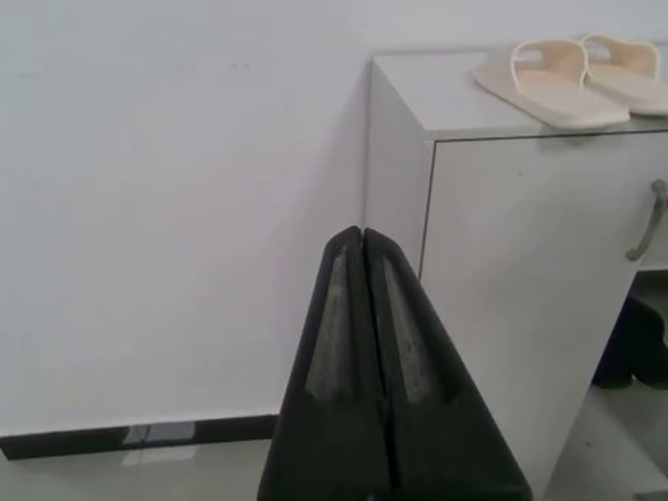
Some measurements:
quick q: the point at column 539, row 258 farther from cam than the point at column 45, row 283?
No
Find the difference in distance from the camera, the point at column 76, row 184 versus the point at column 70, row 33. Tell me briefly.
The point at column 76, row 184 is 0.097 m farther back.
Estimate the distance from the camera to the point at column 228, row 130. Tell me briefly.
That's 0.591 m.
distance from camera to the point at column 610, row 463? Tell me briefly.
About 0.769 m from the camera.
How far off is the point at column 657, row 470 from whoever took this picture? Tell me briefly.
It's about 0.758 m away.
Give an estimate of the distance between the point at column 76, row 184 and the point at column 228, row 130. Tell me briefly.
It's about 0.197 m.
